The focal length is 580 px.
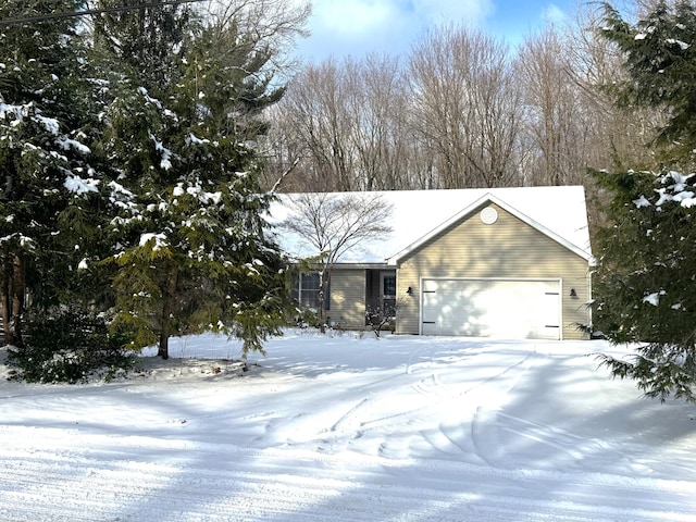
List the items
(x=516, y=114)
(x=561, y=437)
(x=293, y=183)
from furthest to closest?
(x=516, y=114) > (x=293, y=183) > (x=561, y=437)

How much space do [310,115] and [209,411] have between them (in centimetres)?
3039

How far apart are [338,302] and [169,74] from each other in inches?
430

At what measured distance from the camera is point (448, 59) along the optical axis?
115 ft

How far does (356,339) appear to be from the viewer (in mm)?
16281

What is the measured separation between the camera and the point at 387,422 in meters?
6.75

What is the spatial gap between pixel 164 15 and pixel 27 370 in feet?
46.4

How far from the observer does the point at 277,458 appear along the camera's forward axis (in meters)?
5.16

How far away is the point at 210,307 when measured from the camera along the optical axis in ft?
28.4

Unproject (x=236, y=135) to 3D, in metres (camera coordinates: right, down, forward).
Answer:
(-1.87, -2.11, 9.70)

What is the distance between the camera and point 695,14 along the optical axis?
6.45 meters

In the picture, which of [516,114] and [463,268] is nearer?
[463,268]

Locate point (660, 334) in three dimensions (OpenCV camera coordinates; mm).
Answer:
(3383, 794, 6246)

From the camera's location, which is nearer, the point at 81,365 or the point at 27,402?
the point at 27,402

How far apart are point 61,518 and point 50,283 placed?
234 inches

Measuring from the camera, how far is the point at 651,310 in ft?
20.0

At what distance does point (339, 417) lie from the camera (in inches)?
272

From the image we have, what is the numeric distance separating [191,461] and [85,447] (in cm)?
114

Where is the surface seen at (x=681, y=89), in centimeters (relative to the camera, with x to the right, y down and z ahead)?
(362, -186, 627)

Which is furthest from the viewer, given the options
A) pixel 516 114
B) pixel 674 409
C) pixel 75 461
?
pixel 516 114

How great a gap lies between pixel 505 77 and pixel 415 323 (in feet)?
71.8

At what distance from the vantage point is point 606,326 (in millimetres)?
7078

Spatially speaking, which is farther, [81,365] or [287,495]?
[81,365]
